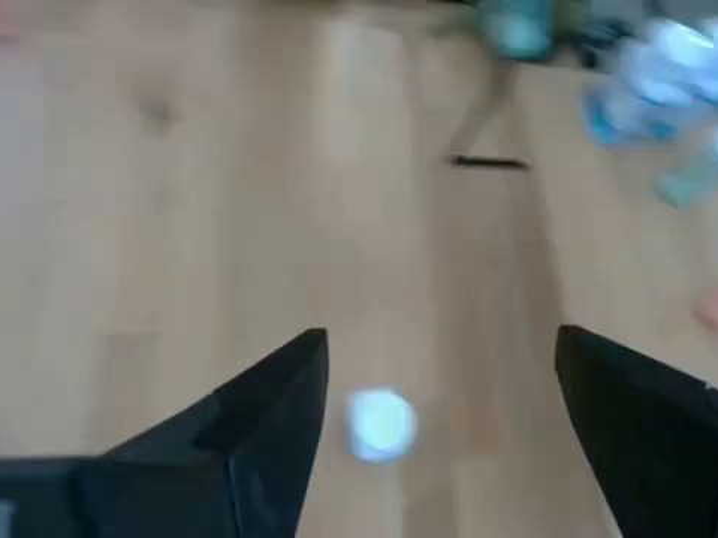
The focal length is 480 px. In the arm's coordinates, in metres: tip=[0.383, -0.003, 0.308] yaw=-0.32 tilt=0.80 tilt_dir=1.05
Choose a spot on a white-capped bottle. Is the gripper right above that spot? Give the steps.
White-capped bottle: pixel (379, 422)
Spot straight below the gripper: (334, 439)
Error right in the image ≈ 0.022 m
Error up in the image ≈ 0.005 m
Image right, in the arm's axes = (cos(yaw), sin(yaw)) = (cos(-0.32), sin(-0.32)) = (0.949, -0.315)
Image up, in the arm's axes = (-sin(yaw), cos(yaw)) = (0.315, 0.949)
Move = error right × image right + error up × image up = 0.022 × (0.949, -0.315) + 0.005 × (0.315, 0.949) = (0.022, -0.002) m
Goal = tip + move = (0.383, -0.003) + (0.022, -0.002) = (0.405, -0.005) m
Distance to move = √(0.022² + (-0.002)²) = 0.022 m
Lined up (within 0.02 m)? 0.022 ≥ 0.02, so no
